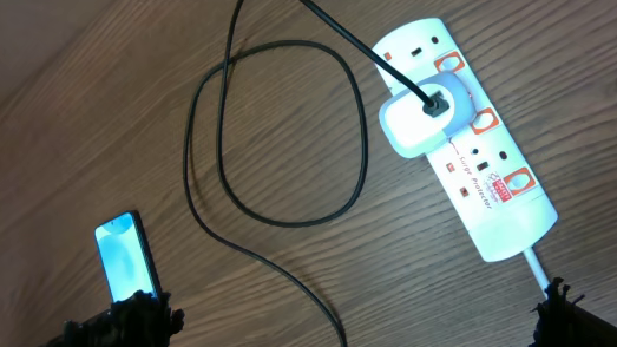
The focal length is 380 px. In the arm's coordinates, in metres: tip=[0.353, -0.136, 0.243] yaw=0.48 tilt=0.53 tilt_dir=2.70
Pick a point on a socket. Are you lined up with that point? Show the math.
Socket: pixel (483, 171)
Going straight down, the gripper lands at: (453, 212)
Gap right in the image ≈ 0.025 m
Gap up in the image ≈ 0.035 m
Image right, in the arm's axes = (cos(yaw), sin(yaw)) = (cos(0.48), sin(0.48)) = (0.887, 0.462)
Image up, in the arm's axes = (-sin(yaw), cos(yaw)) = (-0.462, 0.887)
Move = gap right * image right + gap up * image up = 0.025 * (0.887, 0.462) + 0.035 * (-0.462, 0.887) = (0.006, 0.043) m
New position = tip + move = (0.353, -0.136) + (0.006, 0.043) = (0.359, -0.093) m
Distance to move = sqrt(0.006^2 + 0.043^2) = 0.043 m
Lined up (within 0.02 m)? 0.043 >= 0.02, so no
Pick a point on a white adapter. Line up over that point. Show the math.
White adapter: pixel (417, 120)
Going straight down, the gripper lands at: (453, 212)
Gap right in the image ≈ -0.022 m
Gap up in the image ≈ 0.073 m
Image right, in the arm's axes = (cos(yaw), sin(yaw)) = (cos(0.48), sin(0.48)) = (0.887, 0.462)
Image up, in the arm's axes = (-sin(yaw), cos(yaw)) = (-0.462, 0.887)
Move = gap right * image right + gap up * image up = -0.022 * (0.887, 0.462) + 0.073 * (-0.462, 0.887) = (-0.053, 0.055) m
New position = tip + move = (0.353, -0.136) + (-0.053, 0.055) = (0.300, -0.081) m
Distance to move = sqrt((-0.053)^2 + 0.055^2) = 0.076 m
Lined up already (within 0.02 m)? 0.076 >= 0.02, so no
